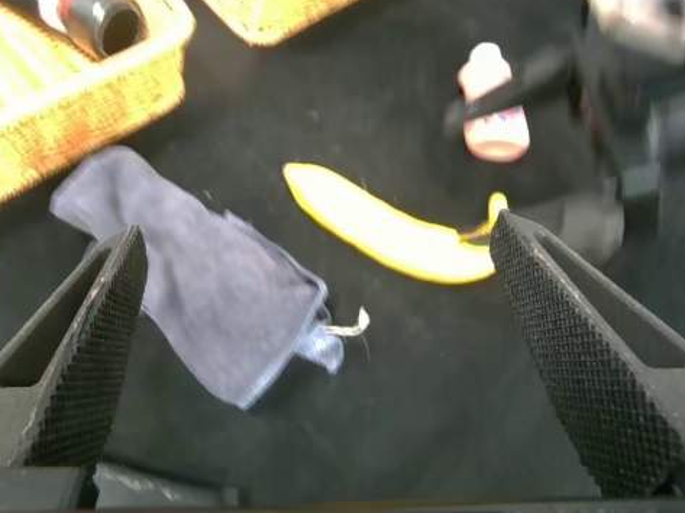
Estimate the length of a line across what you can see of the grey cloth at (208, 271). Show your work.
Actual size: about 16.5 cm
Opposite edges: (103, 150), (287, 361)
Size in the image = sqrt((287 - 103)^2 + (361 - 150)^2) = 280 px
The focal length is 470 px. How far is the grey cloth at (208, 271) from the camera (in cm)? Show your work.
Distance from the camera = focal length * actual size / size in the image = 470 * 16.5 / 280 = 27.7 cm
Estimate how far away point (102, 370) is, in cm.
9.0
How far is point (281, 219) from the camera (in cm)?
34.2
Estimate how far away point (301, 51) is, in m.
0.422
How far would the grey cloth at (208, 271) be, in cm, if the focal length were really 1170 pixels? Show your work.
Distance from the camera = focal length * actual size / size in the image = 1170 * 16.5 / 280 = 68.9 cm
